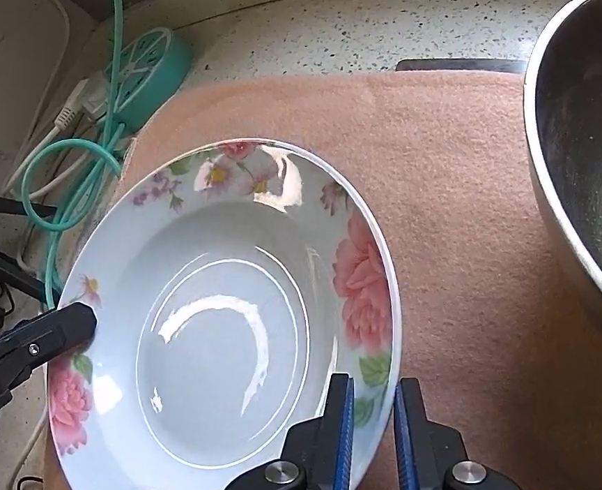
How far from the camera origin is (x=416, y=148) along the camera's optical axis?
18.3 cm

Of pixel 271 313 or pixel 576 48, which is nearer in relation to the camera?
pixel 576 48

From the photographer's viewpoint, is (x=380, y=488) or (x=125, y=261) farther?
(x=125, y=261)

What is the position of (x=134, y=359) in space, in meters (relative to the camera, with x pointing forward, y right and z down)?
(0.200, -0.085, 0.055)

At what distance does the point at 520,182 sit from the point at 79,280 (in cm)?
21.4

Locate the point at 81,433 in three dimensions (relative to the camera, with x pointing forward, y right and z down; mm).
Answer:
(174, -110, 87)

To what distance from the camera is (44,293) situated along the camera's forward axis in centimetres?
32.1

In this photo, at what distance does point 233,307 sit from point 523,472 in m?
0.134

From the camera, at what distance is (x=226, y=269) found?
193 millimetres

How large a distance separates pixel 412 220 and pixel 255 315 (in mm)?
76

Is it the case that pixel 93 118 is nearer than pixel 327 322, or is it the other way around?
pixel 327 322

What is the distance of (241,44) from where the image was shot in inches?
13.47

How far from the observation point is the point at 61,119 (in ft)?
1.066

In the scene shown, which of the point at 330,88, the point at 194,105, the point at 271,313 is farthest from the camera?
the point at 194,105

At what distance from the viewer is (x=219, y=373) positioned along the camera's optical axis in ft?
0.585

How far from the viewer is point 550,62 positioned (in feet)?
0.315

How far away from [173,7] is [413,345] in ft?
1.334

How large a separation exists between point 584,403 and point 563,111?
9.5cm

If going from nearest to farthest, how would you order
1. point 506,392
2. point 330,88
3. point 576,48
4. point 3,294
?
point 576,48 → point 506,392 → point 330,88 → point 3,294

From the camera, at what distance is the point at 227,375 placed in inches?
6.93

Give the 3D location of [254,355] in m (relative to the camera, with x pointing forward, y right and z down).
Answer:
(0.172, -0.020, 0.045)

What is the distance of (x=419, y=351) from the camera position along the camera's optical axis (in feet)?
0.489

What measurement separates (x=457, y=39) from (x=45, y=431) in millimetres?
427
